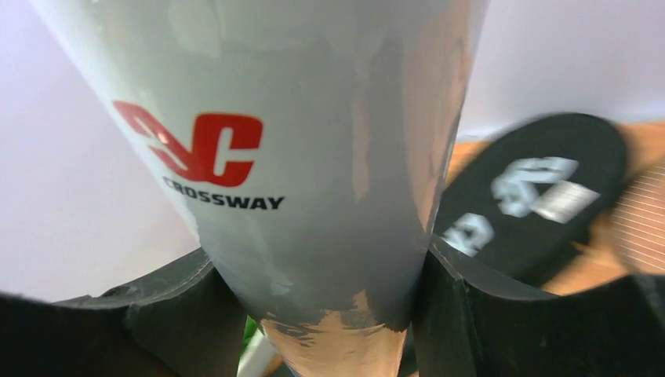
1. What is the depth value of point (637,219)? Roughly is fine.
405 millimetres
2. i need the depth for point (448,232)
Roughly is fine.
544 millimetres
3. I want to know how far point (46,145) is from the camera. Roughly is fine.
651 millimetres
4. Estimate depth: point (652,126). Roughly is fine.
467 millimetres
5. For point (527,178) and point (577,266), which is farther from the camera?
point (527,178)
6. What's the distance to point (350,236) from the camera position? Roughly is fine.
68 millimetres
